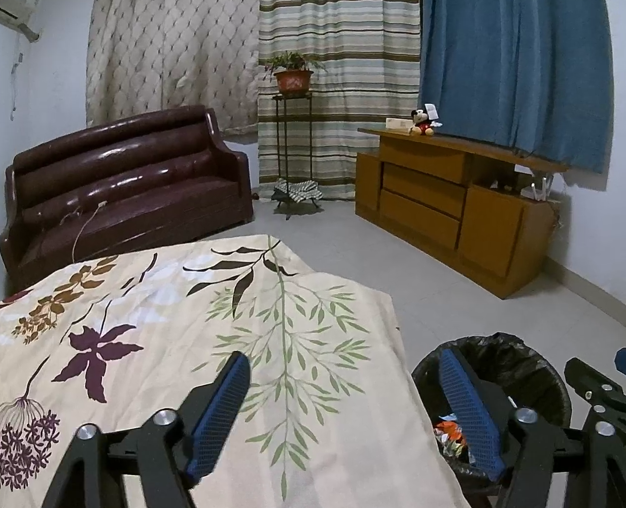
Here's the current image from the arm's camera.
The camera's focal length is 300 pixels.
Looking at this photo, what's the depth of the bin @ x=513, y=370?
Approximately 37.3 cm
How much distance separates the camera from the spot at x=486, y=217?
Approximately 127.2 cm
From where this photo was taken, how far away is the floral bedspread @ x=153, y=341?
Approximately 29.8 cm
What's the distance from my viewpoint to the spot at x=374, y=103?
Approximately 222.9 cm
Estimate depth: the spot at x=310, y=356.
Approximately 27.5 cm
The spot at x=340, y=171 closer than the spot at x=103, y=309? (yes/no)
No
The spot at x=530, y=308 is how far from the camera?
Approximately 119.8 cm
